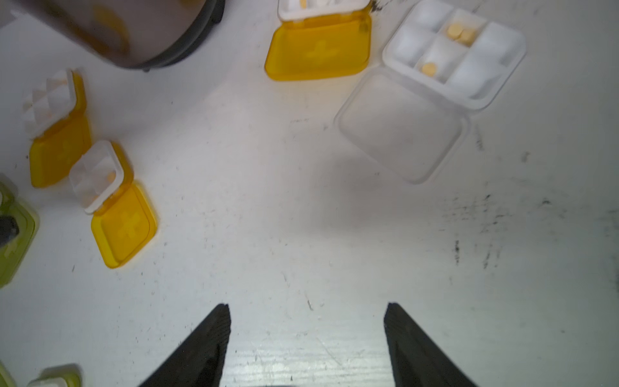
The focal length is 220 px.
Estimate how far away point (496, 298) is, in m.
0.159
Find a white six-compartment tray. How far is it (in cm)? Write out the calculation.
Location: (474, 70)
Endpoints: (403, 21), (507, 78)
Span in the image = √((507 - 403)² + (78 - 21)²) = 119 px
Actual span ≈ 9.8 cm
Distance = focal length · actual span / span in the image = 220 · 9.8 / 119 = 18.1 cm
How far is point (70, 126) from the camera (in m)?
0.299
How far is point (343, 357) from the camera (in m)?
0.178
